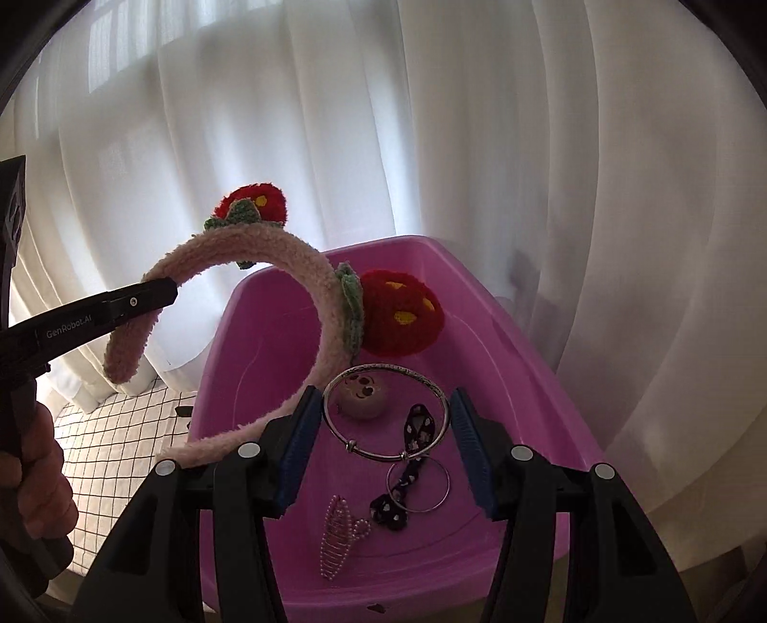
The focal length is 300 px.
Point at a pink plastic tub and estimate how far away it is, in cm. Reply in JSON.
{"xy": [435, 565], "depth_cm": 22.7}
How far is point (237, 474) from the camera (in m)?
0.064
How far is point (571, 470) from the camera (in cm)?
7.0
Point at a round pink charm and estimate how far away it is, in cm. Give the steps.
Location: (360, 392)
Edges: (337, 398), (386, 395)
Size in pixels = √((386 - 337)² + (398 - 395)²) = 49 px
Physical size ≈ 6.2 cm
Distance = focal length · physical size / size in pixels = 300 · 6.2 / 49 = 38.0 cm
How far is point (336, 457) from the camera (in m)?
0.340
